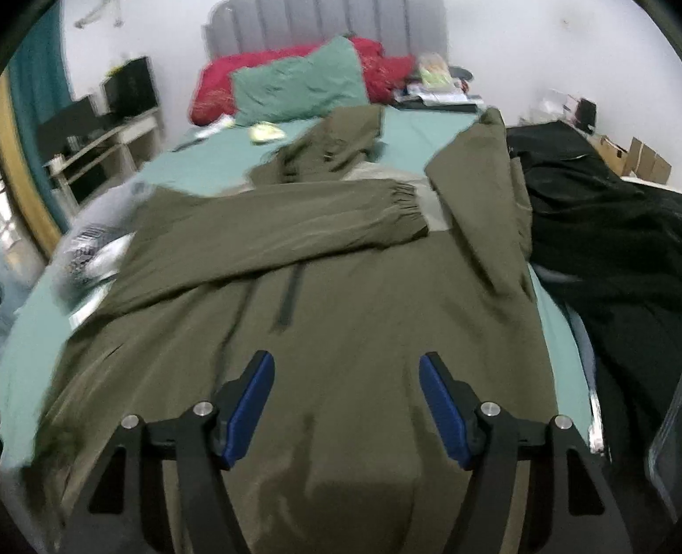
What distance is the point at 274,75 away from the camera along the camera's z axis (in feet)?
3.04

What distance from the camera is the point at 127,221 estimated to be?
38.1 centimetres

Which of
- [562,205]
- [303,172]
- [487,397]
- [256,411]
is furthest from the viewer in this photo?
[303,172]

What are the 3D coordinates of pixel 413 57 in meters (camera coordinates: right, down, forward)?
(0.347, -1.066, 0.949)

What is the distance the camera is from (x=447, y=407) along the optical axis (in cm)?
7.7

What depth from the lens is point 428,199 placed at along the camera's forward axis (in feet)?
1.03

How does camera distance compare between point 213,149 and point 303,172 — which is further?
point 213,149

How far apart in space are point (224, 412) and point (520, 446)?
89 mm

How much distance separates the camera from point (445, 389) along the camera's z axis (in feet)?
0.28

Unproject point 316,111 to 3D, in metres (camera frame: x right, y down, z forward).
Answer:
(-0.099, -0.655, 0.917)

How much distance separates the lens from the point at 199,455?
0.05m

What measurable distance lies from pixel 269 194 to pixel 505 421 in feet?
1.06

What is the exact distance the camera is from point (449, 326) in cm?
20.1

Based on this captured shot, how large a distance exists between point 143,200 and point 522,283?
584mm

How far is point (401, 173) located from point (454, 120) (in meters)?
0.46

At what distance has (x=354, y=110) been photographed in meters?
0.50

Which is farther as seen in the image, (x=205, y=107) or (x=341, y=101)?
(x=205, y=107)

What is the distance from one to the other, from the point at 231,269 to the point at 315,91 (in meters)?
0.97

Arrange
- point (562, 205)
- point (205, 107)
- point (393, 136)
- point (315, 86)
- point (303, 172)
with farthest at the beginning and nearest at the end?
point (205, 107) > point (315, 86) > point (393, 136) > point (303, 172) > point (562, 205)

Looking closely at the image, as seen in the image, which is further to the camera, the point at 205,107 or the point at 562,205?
the point at 205,107

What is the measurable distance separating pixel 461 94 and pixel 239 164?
1025mm

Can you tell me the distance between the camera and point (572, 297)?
190 mm

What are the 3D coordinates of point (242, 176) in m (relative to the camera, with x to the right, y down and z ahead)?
(-0.168, -0.172, 0.417)
